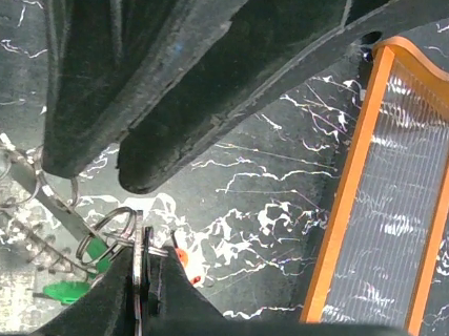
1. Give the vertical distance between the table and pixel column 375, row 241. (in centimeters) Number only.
0.0
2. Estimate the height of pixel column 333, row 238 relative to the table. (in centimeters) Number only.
2.2
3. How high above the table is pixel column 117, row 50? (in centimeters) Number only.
24.5
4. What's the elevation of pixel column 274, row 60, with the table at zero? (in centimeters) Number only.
25.0
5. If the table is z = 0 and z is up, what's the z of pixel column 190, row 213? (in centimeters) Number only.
0.0
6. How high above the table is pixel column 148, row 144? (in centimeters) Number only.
21.5
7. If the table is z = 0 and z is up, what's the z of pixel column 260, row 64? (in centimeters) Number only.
24.7
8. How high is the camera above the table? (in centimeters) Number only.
34.0
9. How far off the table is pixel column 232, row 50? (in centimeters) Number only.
23.9
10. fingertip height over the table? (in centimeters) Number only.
20.7
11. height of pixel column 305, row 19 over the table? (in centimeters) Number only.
25.7
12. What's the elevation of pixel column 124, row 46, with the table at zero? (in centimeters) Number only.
24.7
